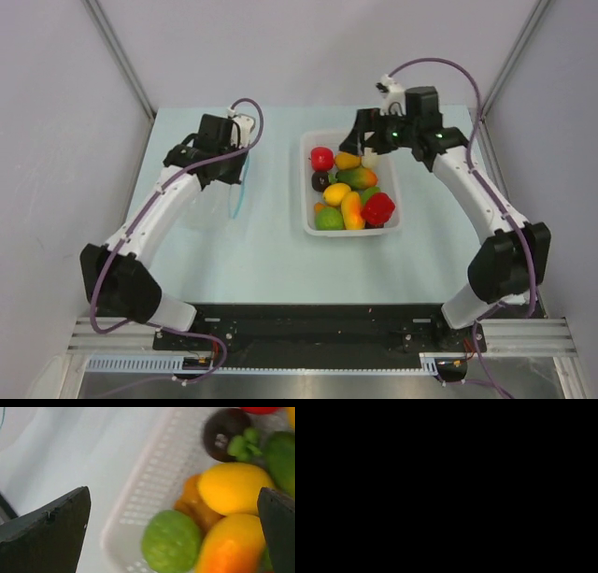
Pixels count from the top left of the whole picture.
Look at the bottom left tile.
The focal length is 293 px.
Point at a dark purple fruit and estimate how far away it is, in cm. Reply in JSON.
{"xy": [225, 432], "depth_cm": 33.4}
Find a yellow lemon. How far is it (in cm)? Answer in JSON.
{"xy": [234, 488], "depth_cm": 31.6}
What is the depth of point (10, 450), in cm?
63.1
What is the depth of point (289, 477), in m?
0.299
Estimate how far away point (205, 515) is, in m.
0.361
